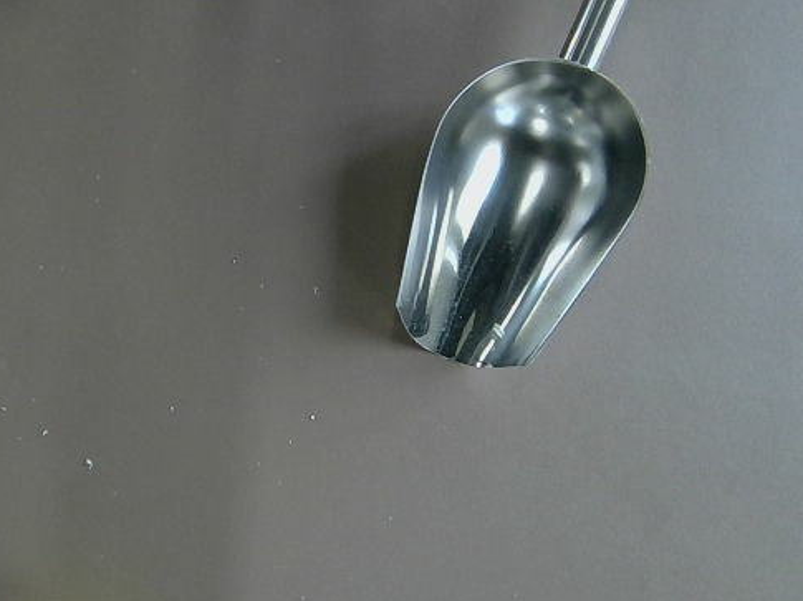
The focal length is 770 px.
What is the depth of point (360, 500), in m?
0.38
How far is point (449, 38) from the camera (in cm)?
39.4
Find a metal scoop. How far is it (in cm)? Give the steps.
Location: (525, 204)
Endpoints: (468, 85), (644, 143)
Span in pixels = √((644 - 468)² + (143 - 85)²) = 185 px
True span ≈ 8.2 cm
Distance from the camera = focal length · true span / span in pixels = 770 · 8.2 / 185 = 34.1 cm
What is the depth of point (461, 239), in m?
0.37
